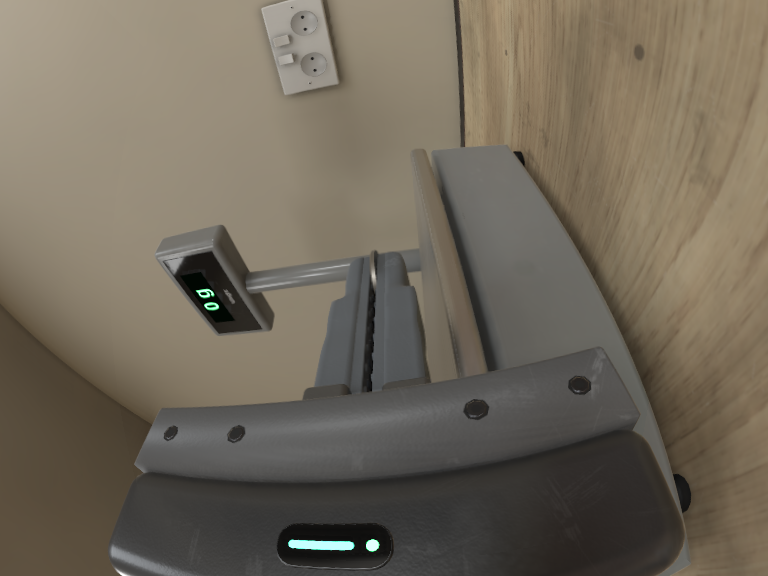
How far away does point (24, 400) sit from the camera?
82.5 cm

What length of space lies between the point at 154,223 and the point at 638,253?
79.3cm

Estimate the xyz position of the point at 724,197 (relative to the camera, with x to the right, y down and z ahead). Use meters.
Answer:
(0.124, -0.033, 0.080)

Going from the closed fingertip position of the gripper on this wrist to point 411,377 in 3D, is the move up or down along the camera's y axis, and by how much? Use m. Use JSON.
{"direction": "down", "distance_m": 0.029}

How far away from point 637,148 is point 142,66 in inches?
25.16

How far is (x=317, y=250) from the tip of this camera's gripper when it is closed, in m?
0.583

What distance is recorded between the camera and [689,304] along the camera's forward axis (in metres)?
0.109

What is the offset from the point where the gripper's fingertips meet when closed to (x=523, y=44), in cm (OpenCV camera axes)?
(11.5, -19.1, 6.4)

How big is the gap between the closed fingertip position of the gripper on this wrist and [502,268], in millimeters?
75

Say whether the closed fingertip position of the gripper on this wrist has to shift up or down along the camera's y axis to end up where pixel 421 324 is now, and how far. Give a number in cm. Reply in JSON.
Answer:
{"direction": "down", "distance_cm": 1.9}

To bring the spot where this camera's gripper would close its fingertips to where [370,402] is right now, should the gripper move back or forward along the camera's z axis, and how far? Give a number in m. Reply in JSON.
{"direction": "back", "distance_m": 0.087}

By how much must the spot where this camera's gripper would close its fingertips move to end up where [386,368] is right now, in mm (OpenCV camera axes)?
(2, 28, -63)

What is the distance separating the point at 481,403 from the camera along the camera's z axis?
6.0cm

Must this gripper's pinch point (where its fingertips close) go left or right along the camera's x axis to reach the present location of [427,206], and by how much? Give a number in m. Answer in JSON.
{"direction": "right", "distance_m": 0.029}

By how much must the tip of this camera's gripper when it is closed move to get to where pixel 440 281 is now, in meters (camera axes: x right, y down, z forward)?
(0.031, 0.003, 0.023)

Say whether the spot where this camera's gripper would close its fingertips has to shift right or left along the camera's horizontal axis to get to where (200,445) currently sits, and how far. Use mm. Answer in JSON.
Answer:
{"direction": "left", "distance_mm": 39}

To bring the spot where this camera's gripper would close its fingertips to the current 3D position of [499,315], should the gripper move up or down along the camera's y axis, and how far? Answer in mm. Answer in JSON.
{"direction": "down", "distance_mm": 20}

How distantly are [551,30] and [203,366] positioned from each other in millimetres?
1258

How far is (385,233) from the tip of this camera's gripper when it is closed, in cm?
54.8

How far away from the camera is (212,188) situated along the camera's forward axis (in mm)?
580
